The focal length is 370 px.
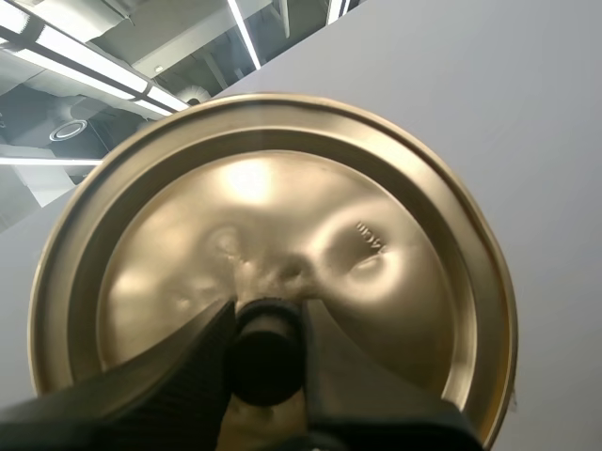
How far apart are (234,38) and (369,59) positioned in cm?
185.7

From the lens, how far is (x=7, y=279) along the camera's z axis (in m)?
0.383

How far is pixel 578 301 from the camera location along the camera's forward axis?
0.389 m

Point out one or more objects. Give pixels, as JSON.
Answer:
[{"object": "gold lid", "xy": [272, 254]}]

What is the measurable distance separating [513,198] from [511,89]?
11.4cm

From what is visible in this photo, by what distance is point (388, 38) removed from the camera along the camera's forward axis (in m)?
0.389

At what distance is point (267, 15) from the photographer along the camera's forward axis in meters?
1.976

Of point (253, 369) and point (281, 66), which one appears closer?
point (253, 369)

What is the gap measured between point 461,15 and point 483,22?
2.4cm

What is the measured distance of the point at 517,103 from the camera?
0.375 m

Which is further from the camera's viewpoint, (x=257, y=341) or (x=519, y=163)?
(x=519, y=163)

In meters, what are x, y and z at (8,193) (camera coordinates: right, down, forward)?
(-1.337, -0.135, 1.621)

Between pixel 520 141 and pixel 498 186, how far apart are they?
5.2 centimetres

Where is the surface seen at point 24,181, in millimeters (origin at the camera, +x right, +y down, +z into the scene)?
(-1272, -187, 1629)

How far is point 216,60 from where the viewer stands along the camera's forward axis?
2014mm

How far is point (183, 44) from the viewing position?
6.112ft

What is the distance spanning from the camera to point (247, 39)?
2.004 metres
